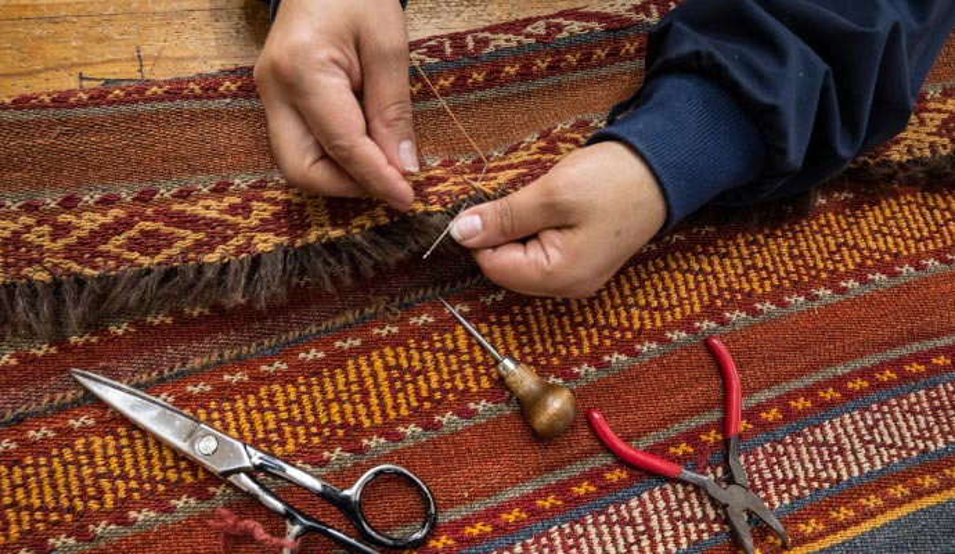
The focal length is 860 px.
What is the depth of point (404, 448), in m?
0.45
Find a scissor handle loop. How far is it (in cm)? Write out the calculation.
Location: (384, 536)
Edge pixels: (352, 485), (431, 531)
Size in the image = sqrt((431 - 352)**2 + (531 - 485)**2) = 91 px
True size ~ 4.5 cm
Distance = focal length * true size / size in the image = 860 * 4.5 / 91 = 42.5 cm
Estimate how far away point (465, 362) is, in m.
0.46
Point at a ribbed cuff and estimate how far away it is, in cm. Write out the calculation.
Location: (689, 140)
Edge pixels: (638, 105), (750, 180)
Size in the image = sqrt((750 - 638)**2 + (180 - 105)**2) = 135 px
True size ~ 6.9 cm
Distance = focal length * true size / size in the image = 860 * 6.9 / 135 = 44.0 cm
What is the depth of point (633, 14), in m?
0.51
